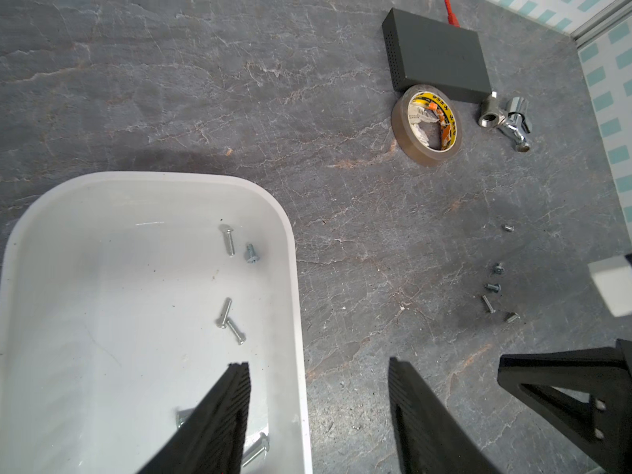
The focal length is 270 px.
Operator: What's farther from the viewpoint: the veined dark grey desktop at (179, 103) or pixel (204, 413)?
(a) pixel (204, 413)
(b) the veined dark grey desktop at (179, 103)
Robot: b
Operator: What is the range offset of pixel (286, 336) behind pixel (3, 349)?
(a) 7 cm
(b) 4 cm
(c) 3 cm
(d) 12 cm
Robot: a
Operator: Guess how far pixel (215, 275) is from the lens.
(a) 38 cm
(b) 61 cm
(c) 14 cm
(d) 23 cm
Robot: d
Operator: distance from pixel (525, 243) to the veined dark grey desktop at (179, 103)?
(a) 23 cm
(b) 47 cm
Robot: b
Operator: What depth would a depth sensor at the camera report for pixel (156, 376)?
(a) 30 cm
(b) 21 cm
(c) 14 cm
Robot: b
